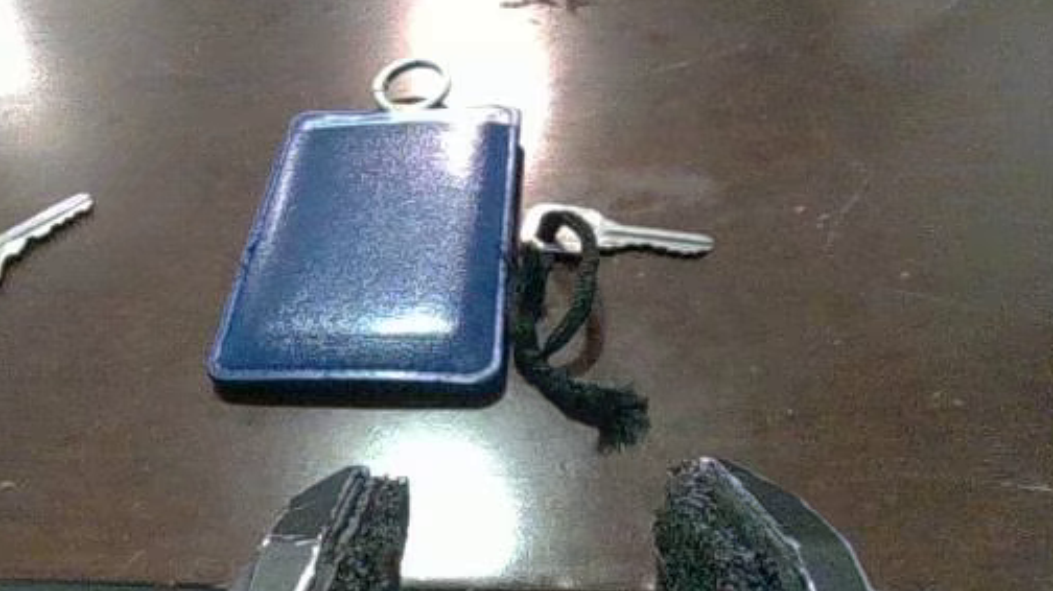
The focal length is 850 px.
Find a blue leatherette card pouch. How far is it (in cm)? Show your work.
Position in the image: (370, 287)
Edge pixels: (247, 246), (508, 252)
Span in pixels = sqrt((508 - 247)^2 + (252 - 246)^2) = 261 px
Physical span: about 7.0 cm
Distance from the camera = focal length * physical span / span in pixels = 850 * 7.0 / 261 = 22.8 cm
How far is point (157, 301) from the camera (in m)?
0.223
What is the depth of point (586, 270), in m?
0.213
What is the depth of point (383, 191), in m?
0.230
